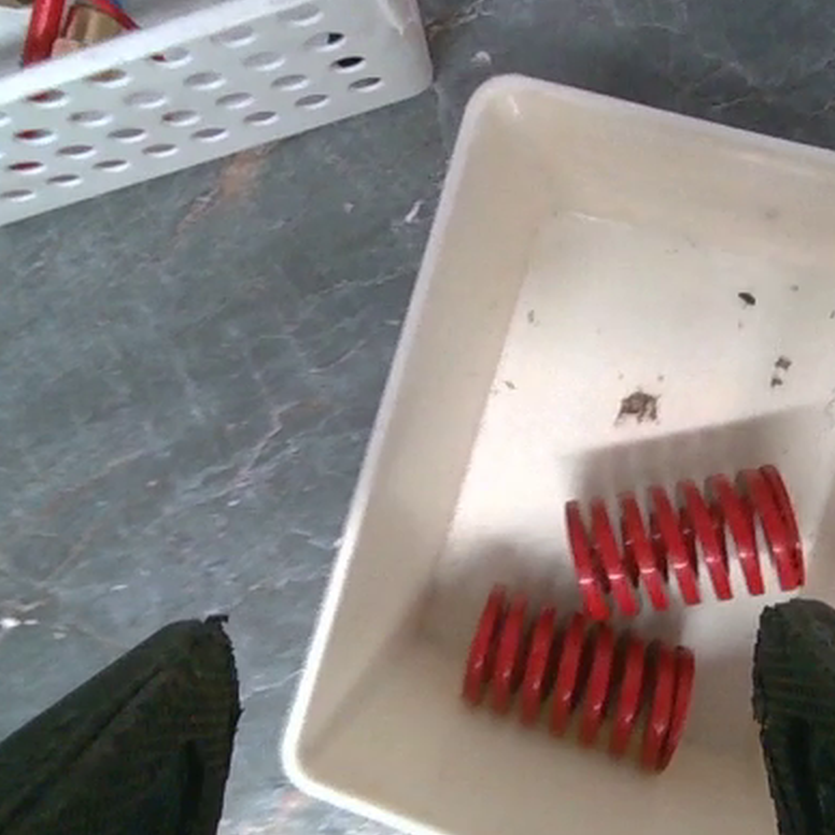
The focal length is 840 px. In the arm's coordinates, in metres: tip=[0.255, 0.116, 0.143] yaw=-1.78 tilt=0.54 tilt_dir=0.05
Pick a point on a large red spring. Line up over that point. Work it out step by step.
Large red spring: pixel (694, 530)
Going straight down, the gripper lands at: (554, 516)
Error right in the image: about 0.034 m
Error up in the image: about 0.001 m
Image right, in the arm's axes = (cos(yaw), sin(yaw)) = (cos(-1.78), sin(-1.78)) = (-0.208, -0.978)
Image up, in the arm's axes = (-sin(yaw), cos(yaw)) = (0.978, -0.208)
Move = error right * image right + error up * image up = 0.034 * (-0.208, -0.978) + 0.001 * (0.978, -0.208) = (-0.006, -0.033) m
Goal = tip + move = (0.255, 0.116) + (-0.006, -0.033) = (0.249, 0.083) m
Length of the move = sqrt((-0.006)^2 + (-0.033)^2) = 0.034 m
Lined up to begin with (within 0.02 m)? 0.034 >= 0.02, so no
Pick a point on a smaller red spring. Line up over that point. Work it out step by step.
Smaller red spring: pixel (627, 683)
Going straight down, the gripper lands at: (554, 516)
Error right in the image: about 0.017 m
Error up in the image: about -0.034 m
Image right, in the arm's axes = (cos(yaw), sin(yaw)) = (cos(-1.78), sin(-1.78)) = (-0.208, -0.978)
Image up, in the arm's axes = (-sin(yaw), cos(yaw)) = (0.978, -0.208)
Move = error right * image right + error up * image up = 0.017 * (-0.208, -0.978) + (-0.034) * (0.978, -0.208) = (-0.037, -0.010) m
Goal = tip + move = (0.255, 0.116) + (-0.037, -0.010) = (0.218, 0.106) m
Length of the move = sqrt((-0.037)^2 + (-0.010)^2) = 0.038 m
Lined up to begin with (within 0.02 m)? 0.038 >= 0.02, so no
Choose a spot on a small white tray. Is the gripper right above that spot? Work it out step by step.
Small white tray: pixel (607, 229)
Going straight down, the gripper lands at: (554, 516)
Error right in the image: about 0.015 m
Error up in the image: about 0.076 m
Image right, in the arm's axes = (cos(yaw), sin(yaw)) = (cos(-1.78), sin(-1.78)) = (-0.208, -0.978)
Image up, in the arm's axes = (-sin(yaw), cos(yaw)) = (0.978, -0.208)
Move = error right * image right + error up * image up = 0.015 * (-0.208, -0.978) + 0.076 * (0.978, -0.208) = (0.071, -0.030) m
Goal = tip + move = (0.255, 0.116) + (0.071, -0.030) = (0.326, 0.086) m
Length of the move = sqrt(0.071^2 + (-0.030)^2) = 0.077 m
Lined up (within 0.02 m)? 0.077 >= 0.02, so no
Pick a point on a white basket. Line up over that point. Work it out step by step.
White basket: pixel (306, 52)
Going straight down, the gripper lands at: (554, 516)
Error right in the image: about -0.051 m
Error up in the image: about 0.108 m
Image right, in the arm's axes = (cos(yaw), sin(yaw)) = (cos(-1.78), sin(-1.78)) = (-0.208, -0.978)
Image up, in the arm's axes = (-sin(yaw), cos(yaw)) = (0.978, -0.208)
Move = error right * image right + error up * image up = -0.051 * (-0.208, -0.978) + 0.108 * (0.978, -0.208) = (0.116, 0.027) m
Goal = tip + move = (0.255, 0.116) + (0.116, 0.027) = (0.371, 0.143) m
Length of the move = sqrt(0.116^2 + 0.027^2) = 0.119 m
Lined up to begin with (within 0.02 m)? 0.119 >= 0.02, so no
